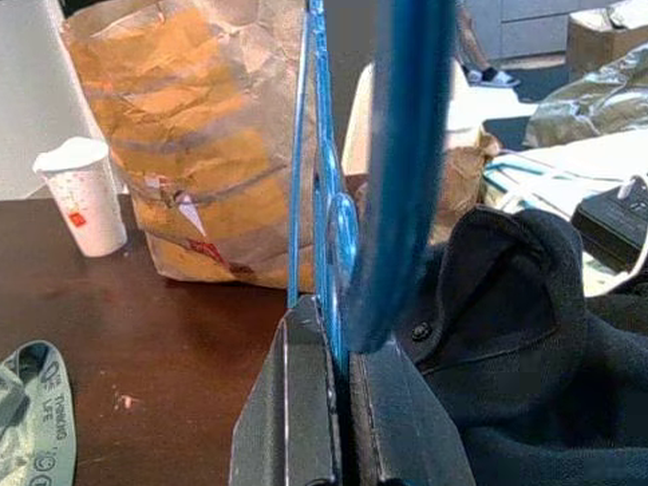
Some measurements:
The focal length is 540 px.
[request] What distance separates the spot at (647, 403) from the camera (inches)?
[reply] I'd estimate 8.5 inches.
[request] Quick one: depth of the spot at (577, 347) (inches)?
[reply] Depth: 8.4 inches.
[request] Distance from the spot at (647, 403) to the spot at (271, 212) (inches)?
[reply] About 12.3 inches apart.
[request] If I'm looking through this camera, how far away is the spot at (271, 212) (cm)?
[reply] Estimated at 46.3 centimetres.
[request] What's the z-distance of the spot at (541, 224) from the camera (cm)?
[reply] Looks like 22.3 centimetres.
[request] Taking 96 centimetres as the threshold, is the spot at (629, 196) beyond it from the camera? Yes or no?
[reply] No
